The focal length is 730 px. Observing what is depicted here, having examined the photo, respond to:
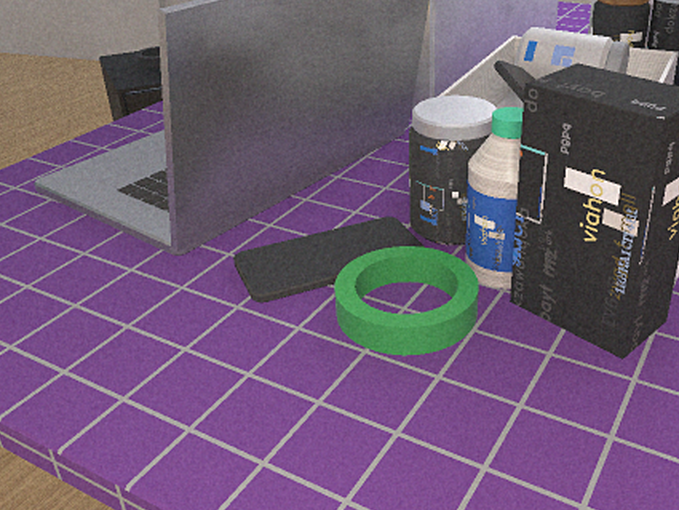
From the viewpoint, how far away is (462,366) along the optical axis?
1.609 ft

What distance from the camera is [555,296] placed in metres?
0.510

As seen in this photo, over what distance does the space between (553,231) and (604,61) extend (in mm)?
310

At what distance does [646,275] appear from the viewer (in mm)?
458

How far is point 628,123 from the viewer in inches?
16.21

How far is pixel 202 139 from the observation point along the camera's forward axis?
586 millimetres

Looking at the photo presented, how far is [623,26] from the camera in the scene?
847mm

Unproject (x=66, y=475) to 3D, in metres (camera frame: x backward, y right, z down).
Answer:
(-0.463, -0.166, 0.134)

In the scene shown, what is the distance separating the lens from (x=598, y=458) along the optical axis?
1.362ft

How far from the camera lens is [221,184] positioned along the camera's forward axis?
0.630 metres

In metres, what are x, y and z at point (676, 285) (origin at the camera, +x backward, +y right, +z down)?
(-0.553, 0.263, 0.024)

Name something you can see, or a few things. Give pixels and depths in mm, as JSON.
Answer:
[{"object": "laptop", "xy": [264, 99], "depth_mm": 621}, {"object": "jar", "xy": [444, 163], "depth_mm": 580}]

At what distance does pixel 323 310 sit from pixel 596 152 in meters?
0.232

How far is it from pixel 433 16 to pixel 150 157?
361 mm
